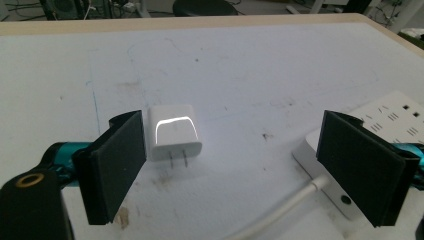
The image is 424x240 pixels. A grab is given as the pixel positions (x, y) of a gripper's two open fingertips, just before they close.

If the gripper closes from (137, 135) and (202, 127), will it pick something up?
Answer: Yes

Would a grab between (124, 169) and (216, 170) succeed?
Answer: No

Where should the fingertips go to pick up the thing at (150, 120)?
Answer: [[137, 139], [205, 133]]

